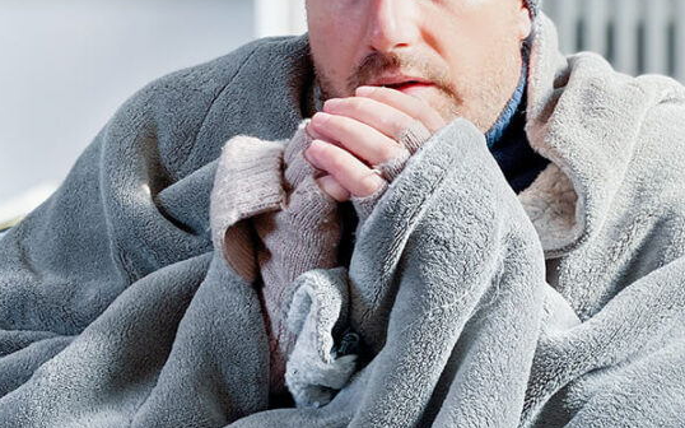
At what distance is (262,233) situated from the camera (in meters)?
1.19

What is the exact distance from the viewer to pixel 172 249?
1330mm

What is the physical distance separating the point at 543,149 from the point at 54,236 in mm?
475

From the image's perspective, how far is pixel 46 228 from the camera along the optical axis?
143 centimetres

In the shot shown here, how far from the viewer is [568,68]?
56.0 inches

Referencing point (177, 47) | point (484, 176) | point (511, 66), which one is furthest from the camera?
point (177, 47)

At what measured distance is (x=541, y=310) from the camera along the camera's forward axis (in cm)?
108

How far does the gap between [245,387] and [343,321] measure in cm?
11

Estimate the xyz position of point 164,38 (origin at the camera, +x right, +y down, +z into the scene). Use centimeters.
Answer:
(-35, -34, 297)

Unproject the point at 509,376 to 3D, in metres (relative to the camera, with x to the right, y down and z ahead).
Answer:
(0.12, 0.11, 1.03)

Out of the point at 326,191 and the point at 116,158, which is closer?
the point at 326,191

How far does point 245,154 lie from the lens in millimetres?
1213

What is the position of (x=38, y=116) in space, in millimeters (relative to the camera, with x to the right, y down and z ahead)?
(-594, -191, 3004)

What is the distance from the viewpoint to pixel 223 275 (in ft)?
3.89

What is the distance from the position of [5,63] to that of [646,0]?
1.28 m

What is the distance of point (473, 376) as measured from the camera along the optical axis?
102 centimetres

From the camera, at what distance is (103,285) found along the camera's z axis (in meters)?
1.36

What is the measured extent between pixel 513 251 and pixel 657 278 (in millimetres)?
144

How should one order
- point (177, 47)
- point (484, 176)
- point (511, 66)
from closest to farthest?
point (484, 176)
point (511, 66)
point (177, 47)

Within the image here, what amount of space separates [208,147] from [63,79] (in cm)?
165

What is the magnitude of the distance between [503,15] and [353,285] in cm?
34

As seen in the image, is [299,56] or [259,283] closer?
[259,283]

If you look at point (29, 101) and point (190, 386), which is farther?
point (29, 101)
